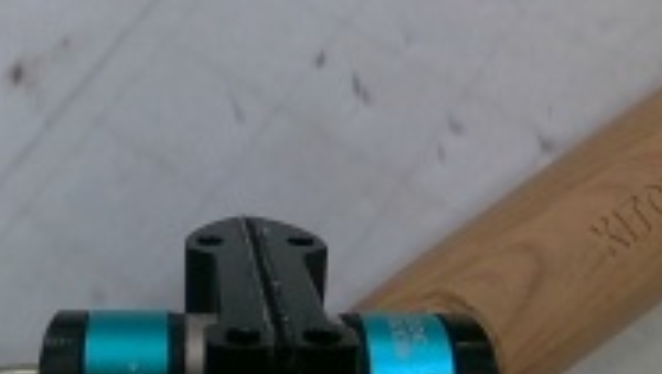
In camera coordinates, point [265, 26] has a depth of 139 mm.
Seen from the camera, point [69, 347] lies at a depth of 75 mm.
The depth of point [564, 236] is 112 mm.
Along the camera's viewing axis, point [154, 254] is 119 mm out.
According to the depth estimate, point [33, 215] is 120 mm from the camera.
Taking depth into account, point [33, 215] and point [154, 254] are 21 mm apart.
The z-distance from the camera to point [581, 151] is 124 mm.
